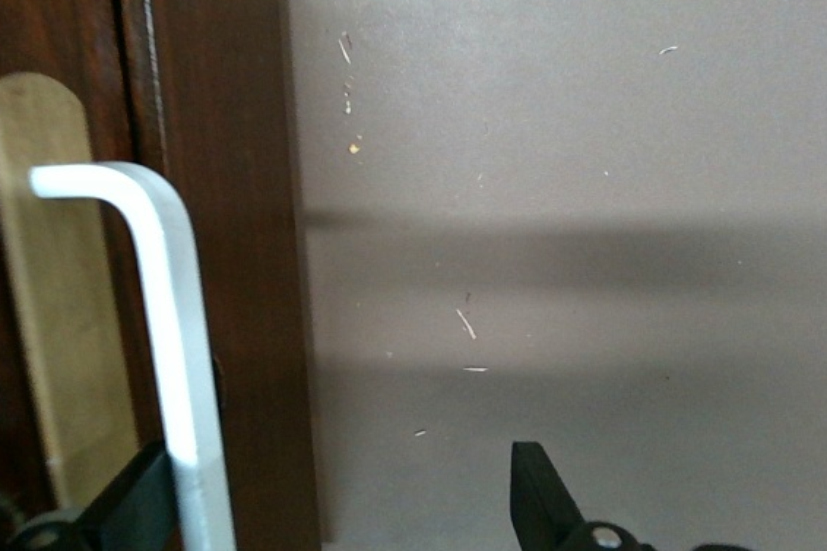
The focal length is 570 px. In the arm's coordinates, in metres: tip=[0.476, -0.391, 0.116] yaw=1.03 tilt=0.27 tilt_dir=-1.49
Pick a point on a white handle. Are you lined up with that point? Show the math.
White handle: pixel (148, 202)
Spot straight below the gripper: (414, 308)
Error right in the picture ~ -0.033 m
Error up in the picture ~ 0.080 m
Picture right, in the arm's axes = (cos(yaw), sin(yaw)) = (cos(1.03), sin(1.03)) = (0.515, 0.857)
Picture up, in the arm's axes = (-sin(yaw), cos(yaw)) = (-0.857, 0.515)
Move = error right * picture right + error up * picture up = -0.033 * (0.515, 0.857) + 0.080 * (-0.857, 0.515) = (-0.086, 0.013) m
Goal = tip + move = (0.476, -0.391) + (-0.086, 0.013) = (0.390, -0.378) m
Length of the move = sqrt((-0.086)**2 + 0.013**2) = 0.087 m
Lined up (within 0.02 m)? 0.087 >= 0.02, so no
